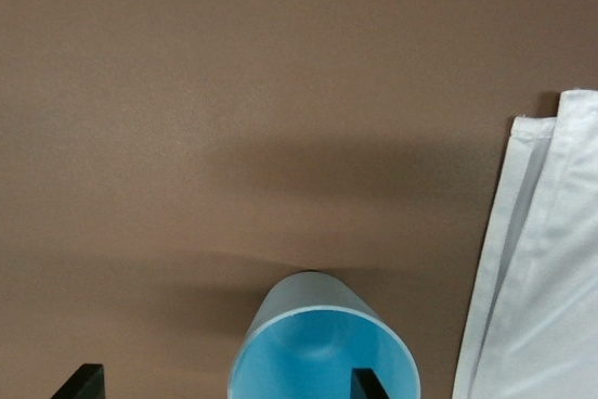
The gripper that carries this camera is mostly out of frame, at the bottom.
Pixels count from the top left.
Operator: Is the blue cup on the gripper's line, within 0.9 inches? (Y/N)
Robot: N
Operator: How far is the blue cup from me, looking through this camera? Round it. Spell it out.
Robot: Ten inches
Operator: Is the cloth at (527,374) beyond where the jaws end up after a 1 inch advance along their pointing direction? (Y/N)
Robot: Y
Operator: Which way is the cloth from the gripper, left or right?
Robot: Right
